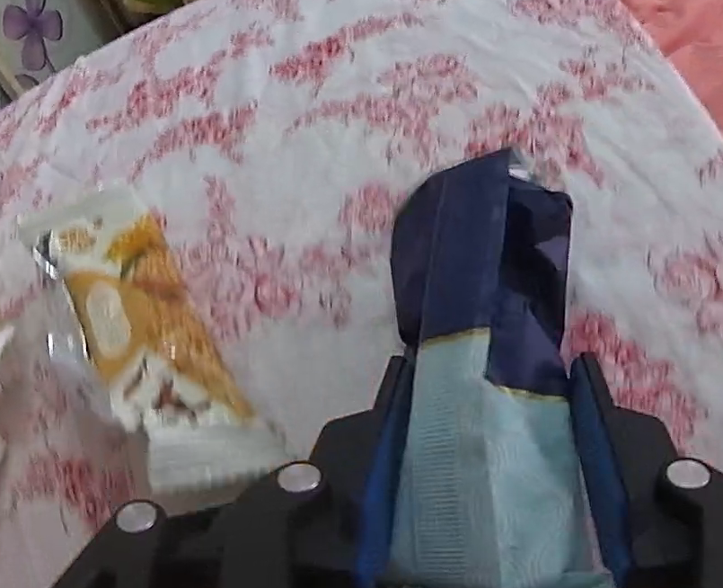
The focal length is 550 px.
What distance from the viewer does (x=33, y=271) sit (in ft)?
0.748

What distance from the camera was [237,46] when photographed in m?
0.265

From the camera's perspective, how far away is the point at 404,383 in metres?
0.106

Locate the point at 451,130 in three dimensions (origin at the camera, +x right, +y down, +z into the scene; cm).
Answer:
(3.0, -5.6, 18.3)

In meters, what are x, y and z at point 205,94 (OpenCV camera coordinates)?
(-0.079, -0.092, 0.248)

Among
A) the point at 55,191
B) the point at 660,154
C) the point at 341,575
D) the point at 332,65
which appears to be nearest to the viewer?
the point at 341,575

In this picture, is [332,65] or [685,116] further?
[332,65]

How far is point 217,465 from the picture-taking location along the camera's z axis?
0.373 feet

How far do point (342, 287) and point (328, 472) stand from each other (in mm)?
85

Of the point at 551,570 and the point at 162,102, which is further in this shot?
the point at 162,102

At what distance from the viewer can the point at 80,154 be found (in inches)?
10.47

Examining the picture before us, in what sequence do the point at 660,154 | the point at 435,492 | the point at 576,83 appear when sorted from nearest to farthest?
the point at 435,492 < the point at 660,154 < the point at 576,83

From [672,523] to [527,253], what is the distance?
6.5 centimetres

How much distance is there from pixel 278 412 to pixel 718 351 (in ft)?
0.385

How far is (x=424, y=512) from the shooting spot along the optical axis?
0.087m

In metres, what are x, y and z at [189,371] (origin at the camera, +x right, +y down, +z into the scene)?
(-0.048, 0.022, 0.146)

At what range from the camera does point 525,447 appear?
0.295ft

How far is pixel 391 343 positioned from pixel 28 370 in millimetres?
156

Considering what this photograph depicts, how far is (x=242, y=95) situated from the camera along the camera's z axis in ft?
0.776

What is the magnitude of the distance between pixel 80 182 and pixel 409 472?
0.767ft

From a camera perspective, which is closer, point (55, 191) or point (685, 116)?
point (685, 116)

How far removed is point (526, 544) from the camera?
0.081 metres

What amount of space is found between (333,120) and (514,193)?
0.350 feet
